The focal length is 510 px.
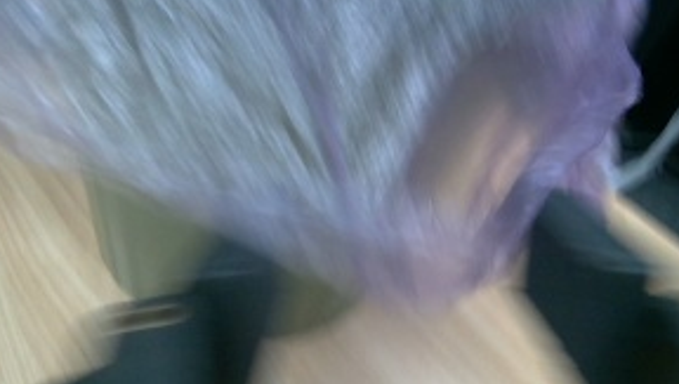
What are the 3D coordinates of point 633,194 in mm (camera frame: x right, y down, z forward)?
(980, 8, 1675)

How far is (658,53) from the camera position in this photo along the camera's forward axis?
58.39 inches

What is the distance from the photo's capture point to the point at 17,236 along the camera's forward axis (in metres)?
0.256

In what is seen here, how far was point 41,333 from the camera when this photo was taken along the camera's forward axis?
0.225 meters

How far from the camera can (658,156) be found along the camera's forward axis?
1728 mm

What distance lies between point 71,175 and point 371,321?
0.611ft

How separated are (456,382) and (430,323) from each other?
35mm

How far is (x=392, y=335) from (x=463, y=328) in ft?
0.146

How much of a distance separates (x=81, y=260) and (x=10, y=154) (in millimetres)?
88

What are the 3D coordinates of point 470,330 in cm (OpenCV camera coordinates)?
(7.4, 7.9, 29.0)

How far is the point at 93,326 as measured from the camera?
234 millimetres

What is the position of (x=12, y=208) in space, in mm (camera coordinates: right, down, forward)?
(-167, 8, 267)

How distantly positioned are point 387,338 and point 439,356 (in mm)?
30

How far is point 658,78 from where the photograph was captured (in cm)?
162.5

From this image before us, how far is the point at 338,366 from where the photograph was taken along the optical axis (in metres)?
0.252

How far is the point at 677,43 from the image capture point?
1490 millimetres

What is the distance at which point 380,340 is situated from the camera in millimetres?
270
